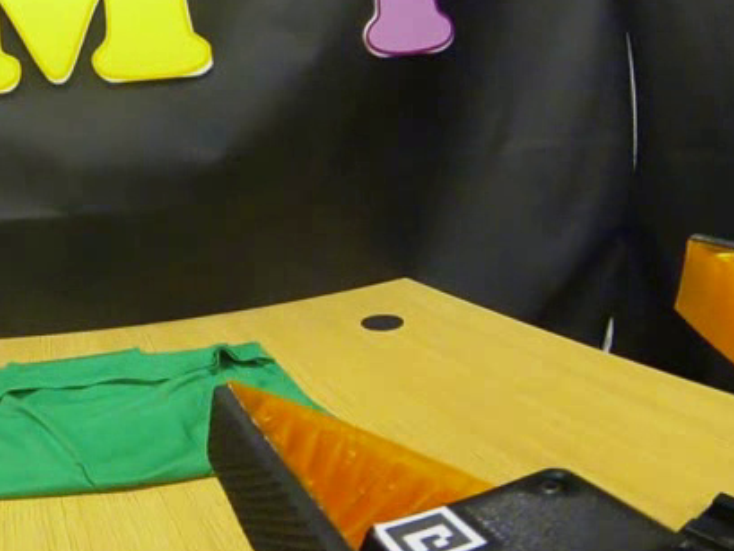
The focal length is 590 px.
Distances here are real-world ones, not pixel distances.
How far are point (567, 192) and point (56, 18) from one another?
76.1 centimetres

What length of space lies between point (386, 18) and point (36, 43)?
1.503ft

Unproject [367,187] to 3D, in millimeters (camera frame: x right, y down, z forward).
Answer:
(1, -133, 792)

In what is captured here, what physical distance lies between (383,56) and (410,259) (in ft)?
1.05

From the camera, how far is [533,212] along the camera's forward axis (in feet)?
2.79

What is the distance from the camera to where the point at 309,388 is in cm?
55.5

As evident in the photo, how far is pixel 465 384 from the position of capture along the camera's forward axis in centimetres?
56.2

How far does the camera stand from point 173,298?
27.66 inches

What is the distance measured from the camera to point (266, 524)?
11.9 centimetres

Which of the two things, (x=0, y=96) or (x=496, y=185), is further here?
(x=496, y=185)

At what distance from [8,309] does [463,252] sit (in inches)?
24.85

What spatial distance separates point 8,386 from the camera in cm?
47.8

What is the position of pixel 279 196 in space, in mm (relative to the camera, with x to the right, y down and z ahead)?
(-114, -115, 730)

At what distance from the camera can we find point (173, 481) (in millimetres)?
387

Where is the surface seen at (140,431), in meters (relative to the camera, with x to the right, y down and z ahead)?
(-0.171, 0.154, 0.444)

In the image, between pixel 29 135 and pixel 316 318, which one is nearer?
pixel 29 135

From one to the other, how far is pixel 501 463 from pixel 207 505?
221 millimetres

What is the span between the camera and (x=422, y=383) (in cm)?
56.9

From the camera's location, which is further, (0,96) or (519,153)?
(519,153)

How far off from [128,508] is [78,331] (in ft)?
1.26

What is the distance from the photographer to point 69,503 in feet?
1.11
